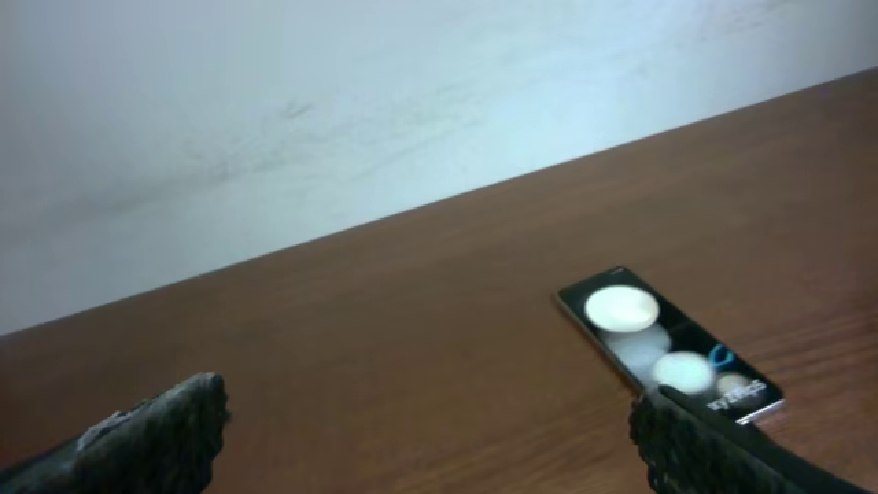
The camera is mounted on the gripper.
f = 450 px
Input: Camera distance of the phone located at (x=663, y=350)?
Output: 32.4cm
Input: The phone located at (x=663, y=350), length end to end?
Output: 16.7cm
